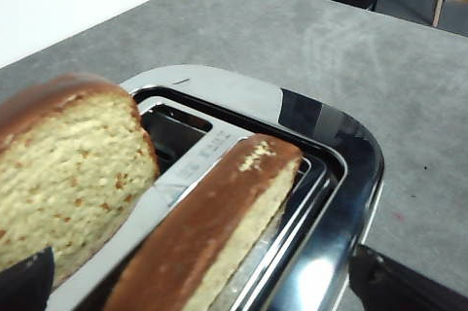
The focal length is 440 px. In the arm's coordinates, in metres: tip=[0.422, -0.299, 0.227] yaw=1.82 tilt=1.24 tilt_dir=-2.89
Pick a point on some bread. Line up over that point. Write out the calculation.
Bread: pixel (42, 200)
Spot straight below the gripper: (204, 261)
Gap right in the picture ~ -0.060 m
Gap up in the picture ~ 0.036 m
Picture right, in the arm's axes = (cos(yaw), sin(yaw)) = (cos(1.82), sin(1.82)) = (-0.247, 0.969)
Picture up, in the arm's axes = (-sin(yaw), cos(yaw)) = (-0.969, -0.247)
Move = gap right * picture right + gap up * picture up = -0.060 * (-0.247, 0.969) + 0.036 * (-0.969, -0.247) = (-0.020, -0.067) m
Goal = tip + move = (0.422, -0.299) + (-0.020, -0.067) = (0.402, -0.366) m
Distance to move = sqrt((-0.020)**2 + (-0.067)**2) = 0.070 m
Lined up before the move (within 0.02 m)? 0.070 >= 0.02, so no
